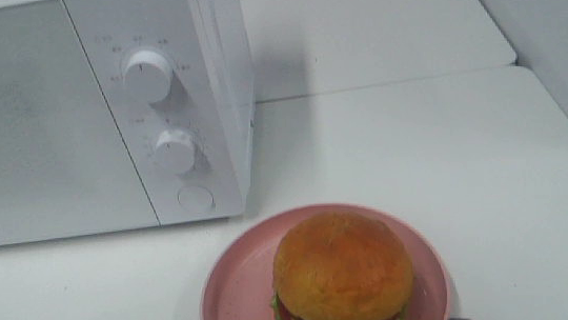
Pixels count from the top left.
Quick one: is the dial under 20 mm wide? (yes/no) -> no
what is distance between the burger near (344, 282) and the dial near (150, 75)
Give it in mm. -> 221
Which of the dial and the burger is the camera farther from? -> dial
